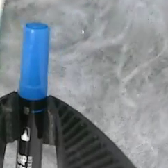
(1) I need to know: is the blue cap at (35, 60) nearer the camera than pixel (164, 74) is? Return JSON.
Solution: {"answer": true}
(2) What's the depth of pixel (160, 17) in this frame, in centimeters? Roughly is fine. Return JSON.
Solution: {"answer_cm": 17}
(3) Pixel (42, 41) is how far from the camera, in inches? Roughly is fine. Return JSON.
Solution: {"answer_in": 5}
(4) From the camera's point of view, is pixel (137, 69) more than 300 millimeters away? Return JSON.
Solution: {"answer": false}
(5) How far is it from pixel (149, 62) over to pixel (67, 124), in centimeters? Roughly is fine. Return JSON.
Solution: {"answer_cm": 8}
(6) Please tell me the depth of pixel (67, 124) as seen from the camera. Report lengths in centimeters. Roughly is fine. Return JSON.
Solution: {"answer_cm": 11}
